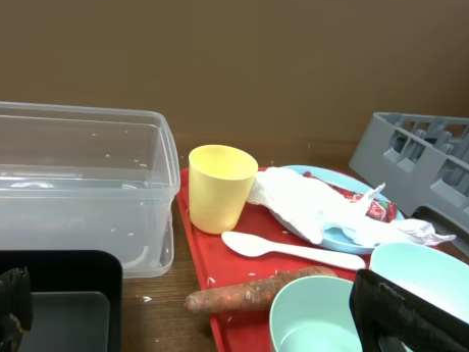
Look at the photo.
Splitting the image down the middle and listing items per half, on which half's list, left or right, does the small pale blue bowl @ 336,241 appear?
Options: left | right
right
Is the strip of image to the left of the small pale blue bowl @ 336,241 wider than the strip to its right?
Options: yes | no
yes
